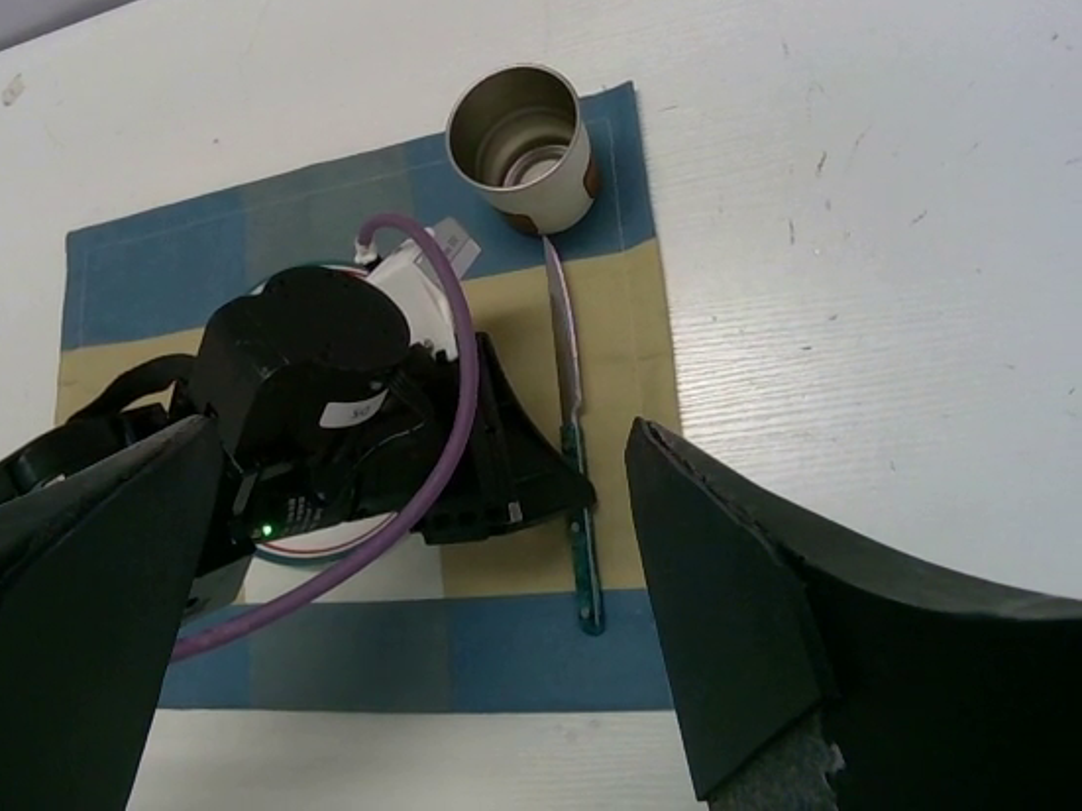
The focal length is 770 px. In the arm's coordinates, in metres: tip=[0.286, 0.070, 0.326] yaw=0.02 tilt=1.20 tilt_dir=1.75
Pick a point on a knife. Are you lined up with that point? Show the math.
Knife: pixel (582, 546)
Spot straight below the gripper: (652, 526)
Error right in the image ~ -0.038 m
Error up in the image ~ -0.011 m
Image right, in the arm's axes = (cos(yaw), sin(yaw)) = (cos(0.02), sin(0.02)) = (1.000, 0.020)
Image up, in the arm's axes = (-sin(yaw), cos(yaw)) = (-0.020, 1.000)
Move = error right * image right + error up * image up = -0.038 * (1.000, 0.020) + (-0.011) * (-0.020, 1.000) = (-0.038, -0.012) m
New position = tip + move = (0.286, 0.070) + (-0.038, -0.012) = (0.248, 0.058) m
Distance to move = sqrt((-0.038)**2 + (-0.012)**2) = 0.040 m
Lined up (within 0.02 m)? 0.040 >= 0.02, so no
